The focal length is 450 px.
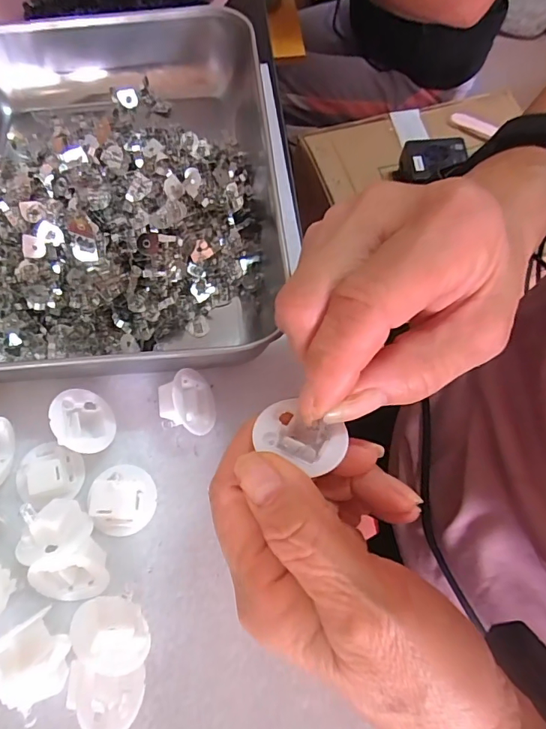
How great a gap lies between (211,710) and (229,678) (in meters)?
0.014

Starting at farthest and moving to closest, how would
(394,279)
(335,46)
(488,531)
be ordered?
(335,46) → (488,531) → (394,279)

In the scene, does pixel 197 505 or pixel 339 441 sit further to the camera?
pixel 197 505

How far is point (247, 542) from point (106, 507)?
0.082m

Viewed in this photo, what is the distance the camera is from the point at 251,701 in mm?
180

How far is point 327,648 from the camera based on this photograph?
0.428 ft

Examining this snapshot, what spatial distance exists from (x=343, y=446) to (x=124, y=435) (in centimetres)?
11.9

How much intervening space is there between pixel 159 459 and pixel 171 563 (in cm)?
4.9

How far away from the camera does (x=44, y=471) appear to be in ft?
0.652

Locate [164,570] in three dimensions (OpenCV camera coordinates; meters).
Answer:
(-0.052, 0.094, 0.199)

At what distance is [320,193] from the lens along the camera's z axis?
2.495 feet

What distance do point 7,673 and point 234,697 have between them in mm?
89

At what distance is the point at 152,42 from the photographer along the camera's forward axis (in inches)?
12.16

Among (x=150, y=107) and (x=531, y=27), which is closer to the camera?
(x=150, y=107)

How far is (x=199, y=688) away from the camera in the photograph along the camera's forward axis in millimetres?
182

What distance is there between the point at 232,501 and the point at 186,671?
0.301ft

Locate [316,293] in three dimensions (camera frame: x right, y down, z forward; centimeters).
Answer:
(1.2, -2.2, 14.7)

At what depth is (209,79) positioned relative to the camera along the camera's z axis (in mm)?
320

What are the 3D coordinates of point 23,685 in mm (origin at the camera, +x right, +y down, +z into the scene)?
(-96, 122, 158)

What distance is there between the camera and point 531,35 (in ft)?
5.539

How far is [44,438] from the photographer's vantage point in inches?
8.66

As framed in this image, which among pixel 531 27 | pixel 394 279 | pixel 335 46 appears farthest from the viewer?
pixel 531 27

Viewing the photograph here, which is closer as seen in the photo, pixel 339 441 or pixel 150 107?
pixel 339 441
